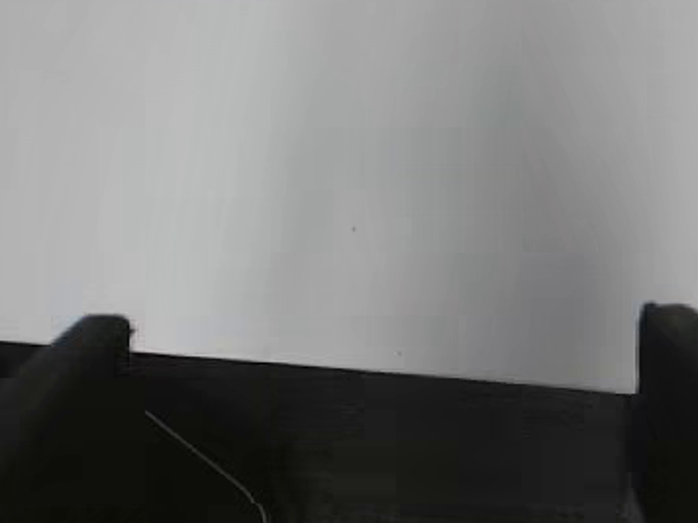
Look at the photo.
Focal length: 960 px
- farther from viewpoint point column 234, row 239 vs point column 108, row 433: point column 234, row 239
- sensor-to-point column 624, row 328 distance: 30 cm
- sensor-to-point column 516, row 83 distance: 30 cm
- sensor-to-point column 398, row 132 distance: 30 cm
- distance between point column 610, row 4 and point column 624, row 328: 10 cm
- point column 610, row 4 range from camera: 30 cm
